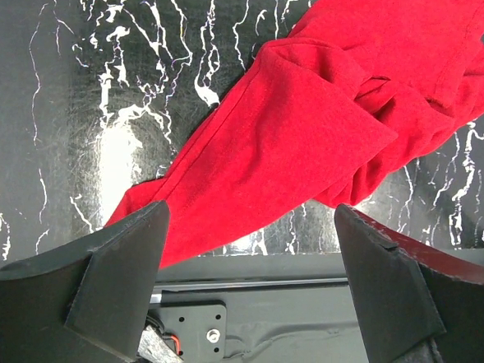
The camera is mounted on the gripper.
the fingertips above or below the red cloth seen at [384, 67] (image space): below
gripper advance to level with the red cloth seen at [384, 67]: 0.229 m
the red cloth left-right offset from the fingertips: right by 0.141 m
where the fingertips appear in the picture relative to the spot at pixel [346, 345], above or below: above
